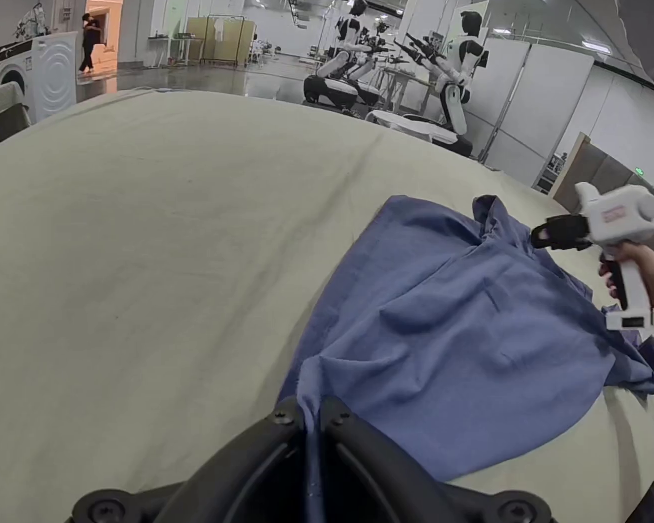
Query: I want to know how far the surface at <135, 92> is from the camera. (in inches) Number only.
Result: 29
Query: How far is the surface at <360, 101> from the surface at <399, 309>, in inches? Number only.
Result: 191
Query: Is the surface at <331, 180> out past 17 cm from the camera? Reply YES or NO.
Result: YES
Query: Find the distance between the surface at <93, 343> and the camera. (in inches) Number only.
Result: 6
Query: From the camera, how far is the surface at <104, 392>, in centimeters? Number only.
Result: 12
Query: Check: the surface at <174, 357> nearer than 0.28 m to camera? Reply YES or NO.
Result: YES
